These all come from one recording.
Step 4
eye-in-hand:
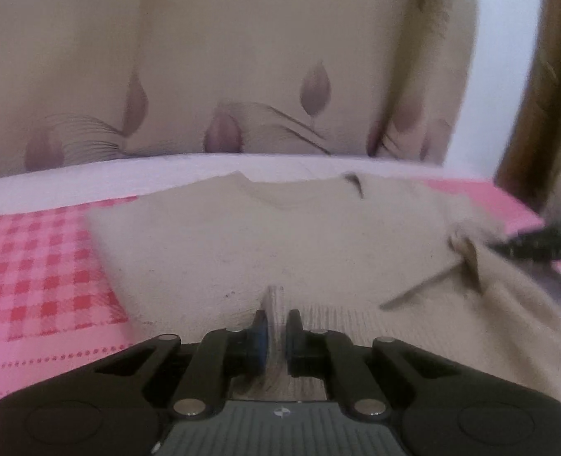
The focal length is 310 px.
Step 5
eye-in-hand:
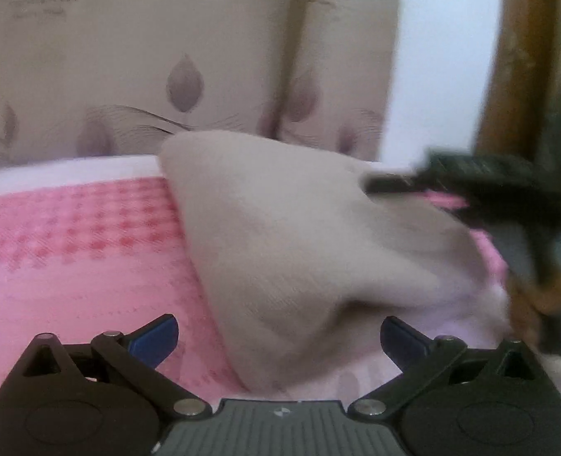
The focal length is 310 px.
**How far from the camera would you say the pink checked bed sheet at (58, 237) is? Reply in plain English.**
204 mm.

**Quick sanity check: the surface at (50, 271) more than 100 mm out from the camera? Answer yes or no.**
yes

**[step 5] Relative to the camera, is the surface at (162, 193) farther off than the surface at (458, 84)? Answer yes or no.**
no

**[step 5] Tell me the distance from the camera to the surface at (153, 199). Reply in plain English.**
Estimated at 290 mm.

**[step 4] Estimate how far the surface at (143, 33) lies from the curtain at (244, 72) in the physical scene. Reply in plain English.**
Straight line: 141 mm.

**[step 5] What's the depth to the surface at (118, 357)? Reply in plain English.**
74 mm or so.

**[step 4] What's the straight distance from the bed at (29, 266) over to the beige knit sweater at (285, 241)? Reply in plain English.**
About 204 mm apart.

